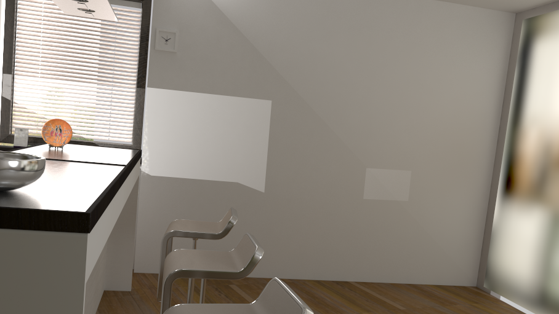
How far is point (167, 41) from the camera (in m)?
4.651
